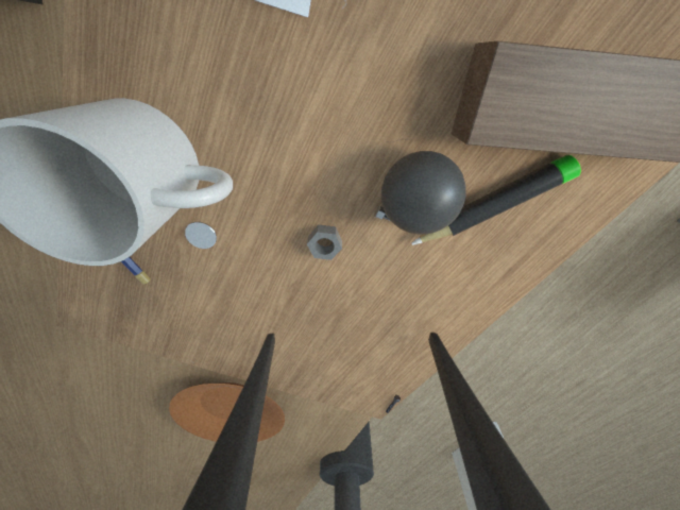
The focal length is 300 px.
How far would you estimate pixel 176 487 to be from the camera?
21.82 inches

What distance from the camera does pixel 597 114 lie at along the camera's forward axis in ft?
0.579

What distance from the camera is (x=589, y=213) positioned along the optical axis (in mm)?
248

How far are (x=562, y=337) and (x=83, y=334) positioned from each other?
5.668 feet

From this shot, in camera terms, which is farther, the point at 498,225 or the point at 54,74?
the point at 498,225

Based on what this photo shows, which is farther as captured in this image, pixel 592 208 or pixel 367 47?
pixel 592 208

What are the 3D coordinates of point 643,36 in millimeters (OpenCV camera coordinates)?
(186, -134, 182)

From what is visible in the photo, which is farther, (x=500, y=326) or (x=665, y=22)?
(x=500, y=326)

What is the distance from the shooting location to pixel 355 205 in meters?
0.243

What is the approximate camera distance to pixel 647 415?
1.790m

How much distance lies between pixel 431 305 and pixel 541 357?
5.078 ft

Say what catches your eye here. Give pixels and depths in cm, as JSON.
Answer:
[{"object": "ball", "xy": [423, 192], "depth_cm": 18.0}, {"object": "block", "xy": [571, 102], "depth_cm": 17.3}, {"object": "coin", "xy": [201, 235], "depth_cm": 25.4}, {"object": "bolt", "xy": [393, 403], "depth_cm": 39.3}, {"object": "plate", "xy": [214, 409], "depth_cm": 40.1}, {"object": "marker", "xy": [510, 196], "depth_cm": 22.1}]

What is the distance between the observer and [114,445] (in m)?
0.464

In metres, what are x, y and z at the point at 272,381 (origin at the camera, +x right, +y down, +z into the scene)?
(-0.085, 0.160, 0.375)

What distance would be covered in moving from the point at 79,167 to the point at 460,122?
26.6 centimetres

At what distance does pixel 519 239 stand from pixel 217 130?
0.261 m

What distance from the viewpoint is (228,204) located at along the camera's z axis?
0.791ft

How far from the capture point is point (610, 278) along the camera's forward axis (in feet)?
3.944
